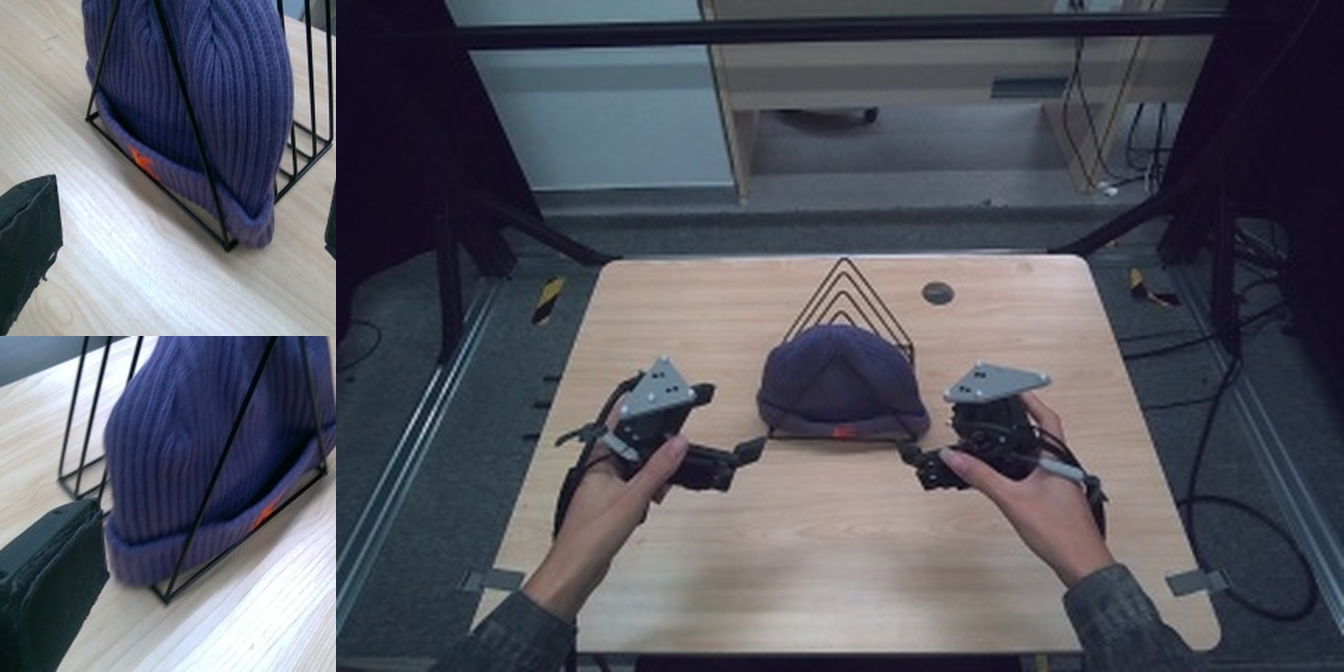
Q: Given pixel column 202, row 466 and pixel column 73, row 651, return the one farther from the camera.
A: Pixel column 73, row 651
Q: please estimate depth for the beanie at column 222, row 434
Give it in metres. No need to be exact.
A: 0.20 metres
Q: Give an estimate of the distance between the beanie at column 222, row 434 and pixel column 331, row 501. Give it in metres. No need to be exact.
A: 0.16 metres
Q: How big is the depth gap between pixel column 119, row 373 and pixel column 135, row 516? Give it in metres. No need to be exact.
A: 0.25 metres
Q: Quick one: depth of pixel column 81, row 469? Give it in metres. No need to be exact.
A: 0.32 metres
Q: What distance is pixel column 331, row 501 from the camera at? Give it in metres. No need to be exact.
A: 0.30 metres
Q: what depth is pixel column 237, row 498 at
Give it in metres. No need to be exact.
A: 0.26 metres
